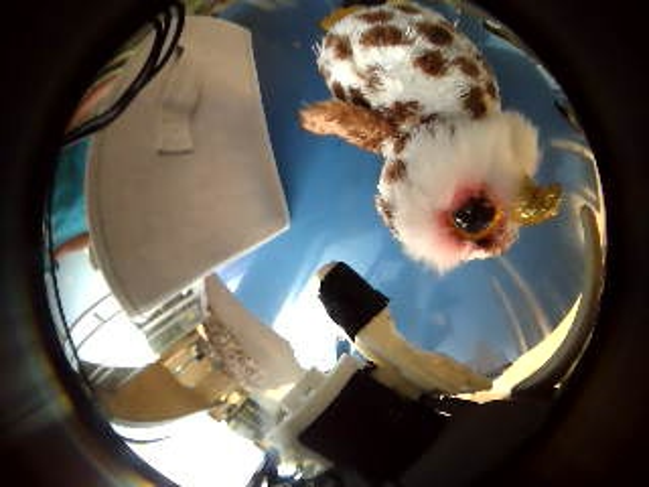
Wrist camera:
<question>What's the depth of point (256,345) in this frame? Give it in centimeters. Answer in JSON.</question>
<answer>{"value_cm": 243.4}</answer>
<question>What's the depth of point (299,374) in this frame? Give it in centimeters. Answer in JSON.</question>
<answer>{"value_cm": 210.7}</answer>
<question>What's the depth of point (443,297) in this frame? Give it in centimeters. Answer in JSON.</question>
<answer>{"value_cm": 11.9}</answer>
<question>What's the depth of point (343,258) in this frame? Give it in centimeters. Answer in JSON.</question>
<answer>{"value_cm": 15.2}</answer>
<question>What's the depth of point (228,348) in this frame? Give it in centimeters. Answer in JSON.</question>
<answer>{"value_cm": 354.1}</answer>
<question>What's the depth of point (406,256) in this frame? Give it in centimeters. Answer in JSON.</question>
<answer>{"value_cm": 12.4}</answer>
